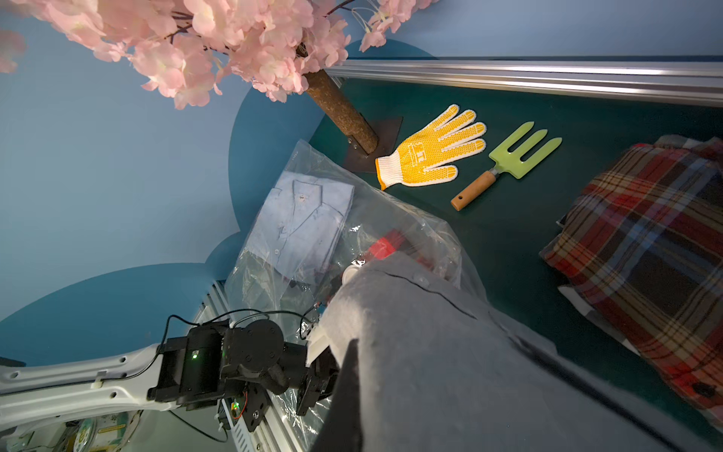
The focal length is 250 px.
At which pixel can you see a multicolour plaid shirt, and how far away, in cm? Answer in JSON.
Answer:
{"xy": [645, 254], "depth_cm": 25.9}

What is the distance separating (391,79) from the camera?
60.9cm

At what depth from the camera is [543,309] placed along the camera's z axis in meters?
0.346

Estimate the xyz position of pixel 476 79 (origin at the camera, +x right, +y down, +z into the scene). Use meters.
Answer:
(0.209, -0.229, 0.457)

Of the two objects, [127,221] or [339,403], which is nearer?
[339,403]

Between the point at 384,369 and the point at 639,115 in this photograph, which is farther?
the point at 639,115

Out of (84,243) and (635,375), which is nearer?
(635,375)

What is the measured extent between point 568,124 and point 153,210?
912mm

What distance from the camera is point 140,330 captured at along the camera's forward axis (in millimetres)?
734

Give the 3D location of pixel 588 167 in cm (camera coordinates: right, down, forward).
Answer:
(33.9, -6.7, 37.7)

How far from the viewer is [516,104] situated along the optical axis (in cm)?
47.6

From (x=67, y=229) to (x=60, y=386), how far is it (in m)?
0.432

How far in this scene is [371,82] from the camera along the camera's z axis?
746 millimetres

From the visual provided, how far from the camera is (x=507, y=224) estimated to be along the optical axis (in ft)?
1.341

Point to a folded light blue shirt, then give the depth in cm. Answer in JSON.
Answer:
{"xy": [304, 223], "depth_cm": 63.5}

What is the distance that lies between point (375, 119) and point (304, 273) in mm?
413

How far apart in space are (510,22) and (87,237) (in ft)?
3.114

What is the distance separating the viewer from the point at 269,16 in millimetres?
254

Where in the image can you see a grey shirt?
(430, 351)

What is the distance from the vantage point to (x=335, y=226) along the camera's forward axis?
585mm
